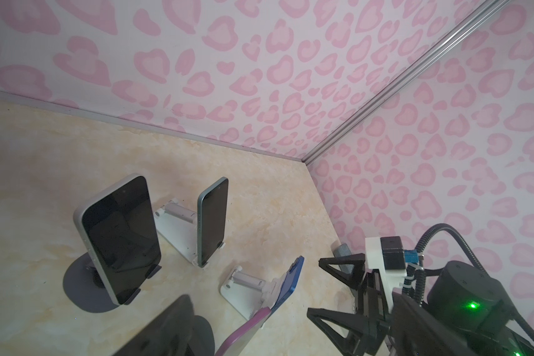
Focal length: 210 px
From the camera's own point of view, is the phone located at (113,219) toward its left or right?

left

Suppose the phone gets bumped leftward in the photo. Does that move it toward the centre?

no

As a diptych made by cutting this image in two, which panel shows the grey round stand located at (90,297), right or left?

left

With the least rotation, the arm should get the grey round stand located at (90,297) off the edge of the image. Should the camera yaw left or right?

right

